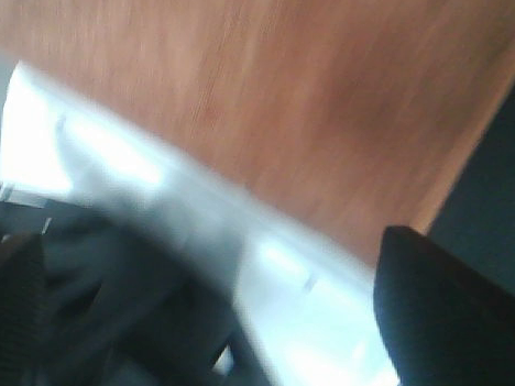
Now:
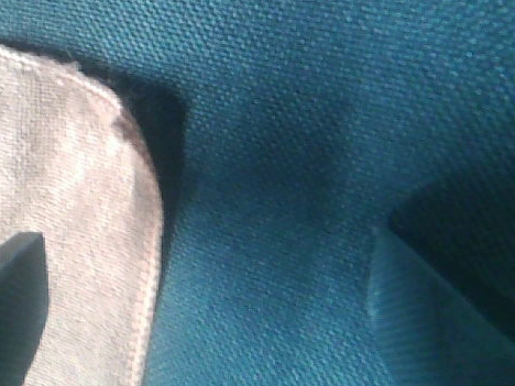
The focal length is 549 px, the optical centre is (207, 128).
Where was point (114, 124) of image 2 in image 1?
out of view
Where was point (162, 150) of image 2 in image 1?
out of view
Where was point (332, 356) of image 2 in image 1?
out of view
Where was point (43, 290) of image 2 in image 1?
on the gripper
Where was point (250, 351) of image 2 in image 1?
out of view
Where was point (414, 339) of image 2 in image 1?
on the gripper
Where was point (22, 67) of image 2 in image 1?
out of view
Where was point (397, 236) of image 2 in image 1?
on the gripper
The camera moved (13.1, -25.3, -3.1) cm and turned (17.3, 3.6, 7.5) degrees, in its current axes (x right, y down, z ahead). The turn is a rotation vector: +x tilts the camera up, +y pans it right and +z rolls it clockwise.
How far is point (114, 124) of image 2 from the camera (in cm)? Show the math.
Match in image 1: out of view, so can't triangulate
Estimated depth ≈ 13.0 cm
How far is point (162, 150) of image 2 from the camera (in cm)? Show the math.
Match in image 1: out of view, so can't triangulate
Estimated depth ≈ 13.3 cm
